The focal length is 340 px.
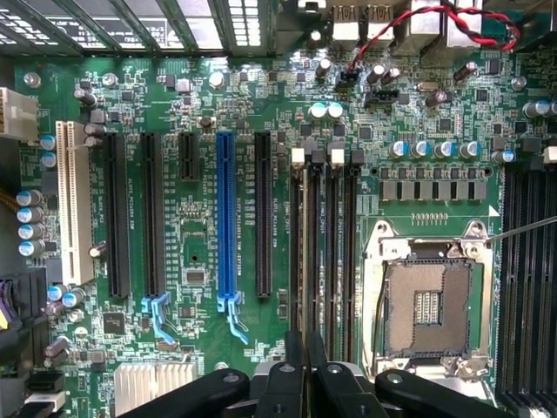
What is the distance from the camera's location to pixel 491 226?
20.0 centimetres

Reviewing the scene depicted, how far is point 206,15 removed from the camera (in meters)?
0.188

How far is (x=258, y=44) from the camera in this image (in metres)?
0.176

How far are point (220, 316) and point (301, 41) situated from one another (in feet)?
0.535

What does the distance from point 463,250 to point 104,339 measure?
21.6 centimetres

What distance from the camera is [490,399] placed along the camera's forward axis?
0.193 m

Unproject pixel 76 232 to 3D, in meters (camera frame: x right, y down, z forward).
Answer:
(-0.107, 0.010, 0.180)

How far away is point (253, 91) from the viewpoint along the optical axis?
0.629 feet

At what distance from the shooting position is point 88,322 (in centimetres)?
19.7

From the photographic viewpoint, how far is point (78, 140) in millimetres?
178

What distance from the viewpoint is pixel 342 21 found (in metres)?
0.175

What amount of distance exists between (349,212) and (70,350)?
181 mm

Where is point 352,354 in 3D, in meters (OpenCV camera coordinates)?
(0.044, 0.084, 0.201)

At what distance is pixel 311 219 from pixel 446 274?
0.284 feet

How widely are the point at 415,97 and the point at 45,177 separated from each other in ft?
0.696

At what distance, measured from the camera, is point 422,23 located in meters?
0.164

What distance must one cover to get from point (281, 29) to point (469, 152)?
12.5cm

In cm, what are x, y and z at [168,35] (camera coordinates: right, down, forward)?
(-6.1, -9.9, 18.8)
